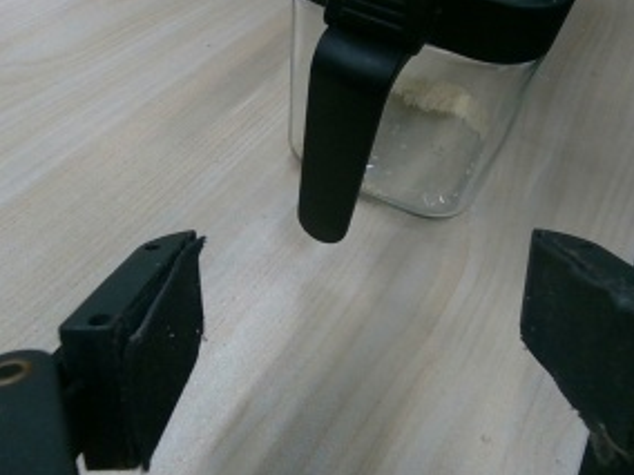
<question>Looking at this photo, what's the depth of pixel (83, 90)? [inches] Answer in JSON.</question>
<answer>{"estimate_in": 7.9}</answer>
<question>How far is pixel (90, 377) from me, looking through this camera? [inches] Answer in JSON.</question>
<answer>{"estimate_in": 2.6}</answer>
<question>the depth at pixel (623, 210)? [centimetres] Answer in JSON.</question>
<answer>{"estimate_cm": 18.0}</answer>
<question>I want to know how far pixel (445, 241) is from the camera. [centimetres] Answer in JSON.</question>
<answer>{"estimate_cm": 16.6}</answer>
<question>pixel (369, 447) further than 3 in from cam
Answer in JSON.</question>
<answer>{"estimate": true}</answer>
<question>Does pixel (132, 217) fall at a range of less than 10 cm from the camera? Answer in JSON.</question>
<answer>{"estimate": false}</answer>
